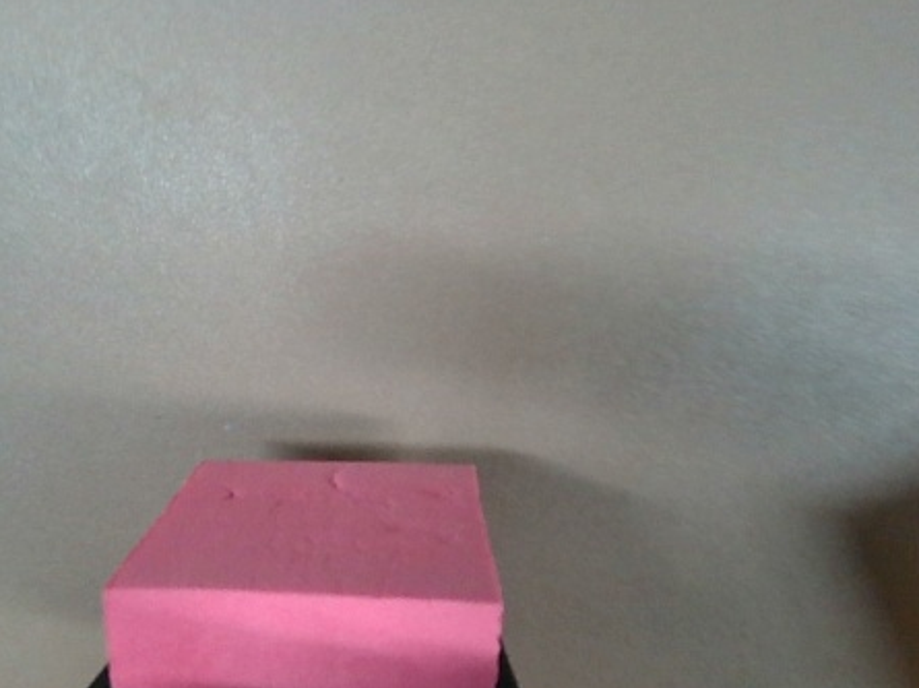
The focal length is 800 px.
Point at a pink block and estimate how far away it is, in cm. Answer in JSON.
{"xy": [302, 614], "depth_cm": 11.7}
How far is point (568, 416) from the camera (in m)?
0.201
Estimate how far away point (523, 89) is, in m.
0.188
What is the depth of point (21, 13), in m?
0.193
